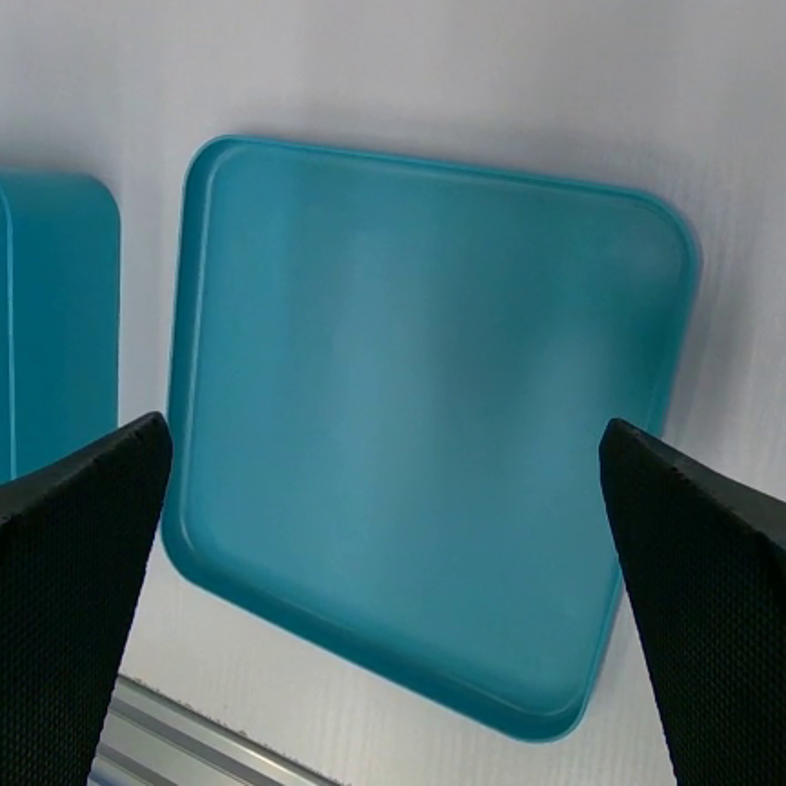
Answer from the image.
In gripper-forward terms, how far away is the lid at (412, 277) from the tips (cm)? Answer in a sentence.
Moving straight along its axis, the tool tip reaches the level of the lid at (412, 277) after 9.5 cm.

what sideways move puts the gripper in line with the lid at (412, 277) (cm)? Answer in a sentence.
With respect to the gripper tips, the lateral displacement of the lid at (412, 277) is 0.8 cm right.

